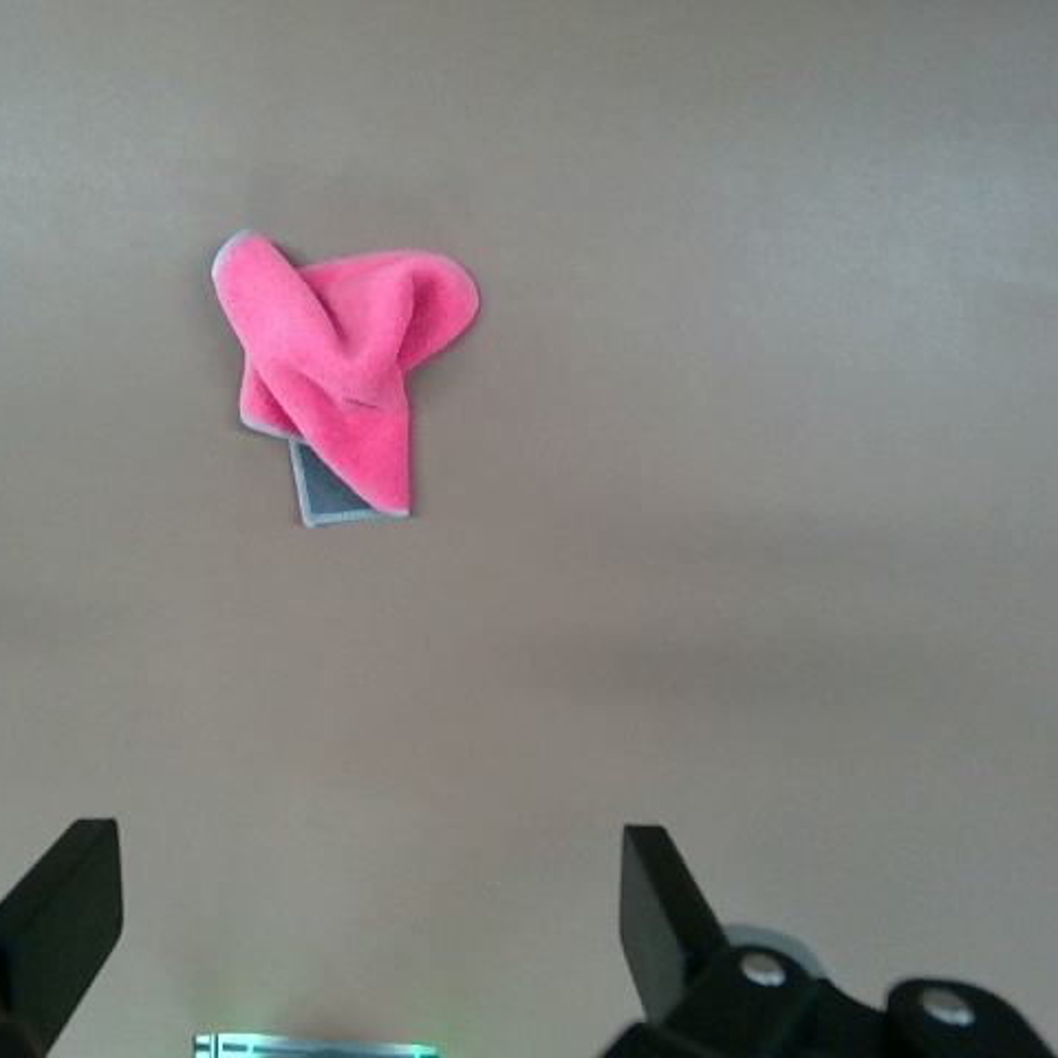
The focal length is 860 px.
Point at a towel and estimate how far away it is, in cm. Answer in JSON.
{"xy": [333, 331], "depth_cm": 49.3}
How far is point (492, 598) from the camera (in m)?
0.589
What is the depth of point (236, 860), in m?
0.635
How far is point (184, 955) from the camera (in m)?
0.655
